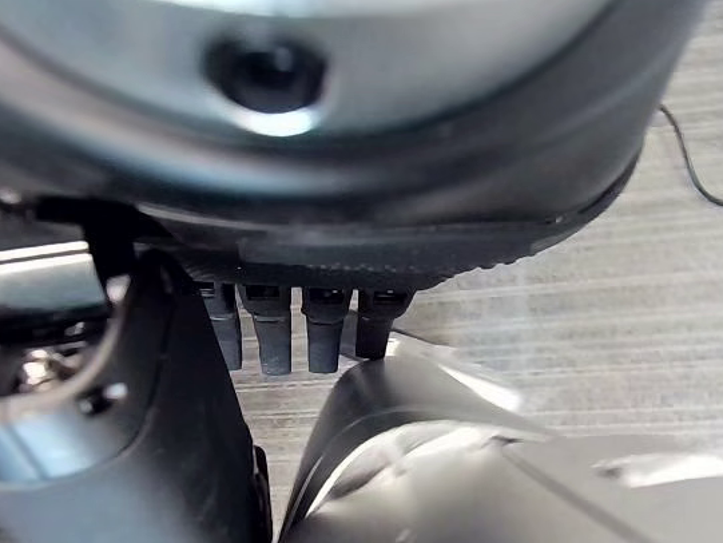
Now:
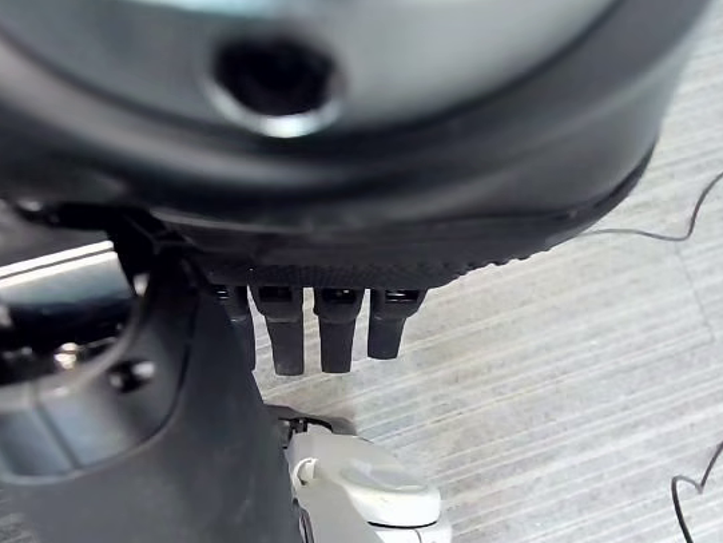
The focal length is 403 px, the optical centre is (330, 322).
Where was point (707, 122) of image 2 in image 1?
out of view
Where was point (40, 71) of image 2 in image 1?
moved
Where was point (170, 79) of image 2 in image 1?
moved
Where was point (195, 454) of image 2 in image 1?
on the gripper
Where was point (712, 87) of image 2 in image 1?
out of view
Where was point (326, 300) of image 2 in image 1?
moved
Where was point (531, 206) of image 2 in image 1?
on the gripper
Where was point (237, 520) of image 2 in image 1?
on the gripper
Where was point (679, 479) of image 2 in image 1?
out of view
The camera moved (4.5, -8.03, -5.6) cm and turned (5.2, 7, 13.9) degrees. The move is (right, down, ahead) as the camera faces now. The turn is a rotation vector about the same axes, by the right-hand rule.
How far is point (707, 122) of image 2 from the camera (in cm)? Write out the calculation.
Match in image 1: out of view, so can't triangulate
Depth by eye ≈ 62.8 cm
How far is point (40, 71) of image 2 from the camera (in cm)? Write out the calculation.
Match in image 1: it moved, so can't triangulate
Depth by eye ≈ 4.2 cm
